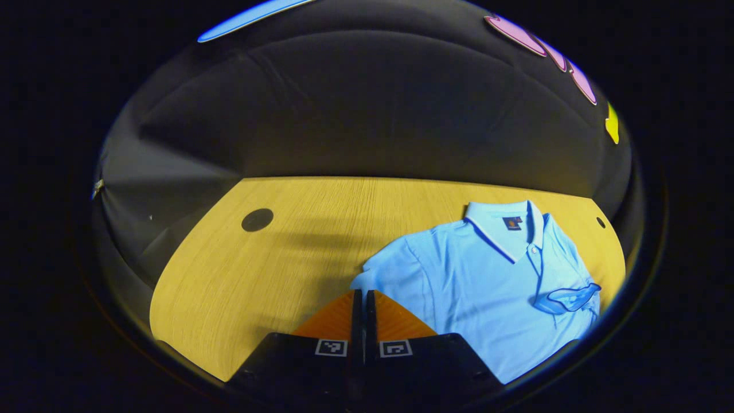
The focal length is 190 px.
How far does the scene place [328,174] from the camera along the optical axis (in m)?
0.31

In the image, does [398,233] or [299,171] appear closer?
[398,233]

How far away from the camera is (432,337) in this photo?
6.2 centimetres

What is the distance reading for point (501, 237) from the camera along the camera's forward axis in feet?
0.63

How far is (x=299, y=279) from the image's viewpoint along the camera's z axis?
16.6 centimetres

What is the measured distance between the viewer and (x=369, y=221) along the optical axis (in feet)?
0.74

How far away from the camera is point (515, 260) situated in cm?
16.1

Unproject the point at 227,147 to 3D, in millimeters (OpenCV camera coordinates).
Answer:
(-246, -129, 238)

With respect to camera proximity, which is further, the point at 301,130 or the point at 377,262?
the point at 301,130

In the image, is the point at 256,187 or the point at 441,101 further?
the point at 256,187

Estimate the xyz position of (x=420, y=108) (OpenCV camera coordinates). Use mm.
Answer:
(64, -137, 179)

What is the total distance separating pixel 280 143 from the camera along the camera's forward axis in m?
0.24

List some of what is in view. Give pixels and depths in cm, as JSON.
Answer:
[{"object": "wooden table", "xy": [258, 269], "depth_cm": 17.0}, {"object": "light blue polo shirt", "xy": [487, 281], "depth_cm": 15.3}]

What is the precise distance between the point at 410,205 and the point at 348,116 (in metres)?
0.16

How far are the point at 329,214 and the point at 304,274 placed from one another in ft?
0.31

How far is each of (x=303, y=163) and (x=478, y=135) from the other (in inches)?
10.90

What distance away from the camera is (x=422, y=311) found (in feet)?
0.45

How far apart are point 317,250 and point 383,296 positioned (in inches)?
3.84
